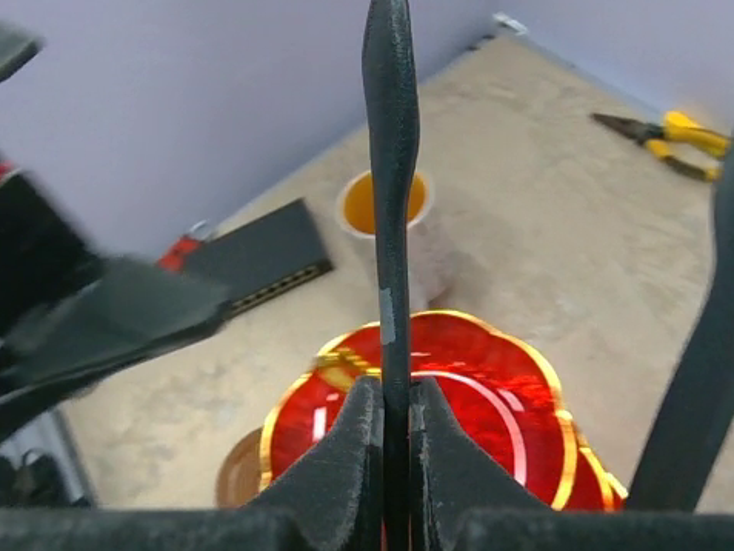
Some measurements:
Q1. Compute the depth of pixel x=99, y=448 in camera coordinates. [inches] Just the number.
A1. 27.2

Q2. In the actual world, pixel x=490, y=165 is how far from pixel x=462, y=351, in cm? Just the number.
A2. 43.9

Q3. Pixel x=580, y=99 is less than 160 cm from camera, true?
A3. Yep.

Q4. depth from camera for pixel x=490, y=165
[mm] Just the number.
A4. 759

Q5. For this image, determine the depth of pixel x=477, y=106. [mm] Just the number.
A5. 821

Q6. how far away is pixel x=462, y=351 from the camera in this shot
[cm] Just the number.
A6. 36.1

